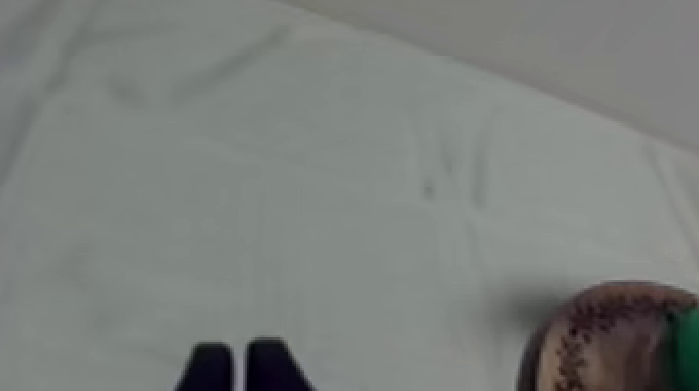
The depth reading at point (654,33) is 72.9 centimeters.
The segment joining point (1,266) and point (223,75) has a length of 24.8 centimeters.
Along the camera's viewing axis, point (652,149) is 76.1 centimeters out.
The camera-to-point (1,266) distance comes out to 34.9 centimeters.
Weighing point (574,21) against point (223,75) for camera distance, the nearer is point (223,75).
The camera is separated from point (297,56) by 61.4 centimeters.
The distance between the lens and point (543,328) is 46.0 centimeters.
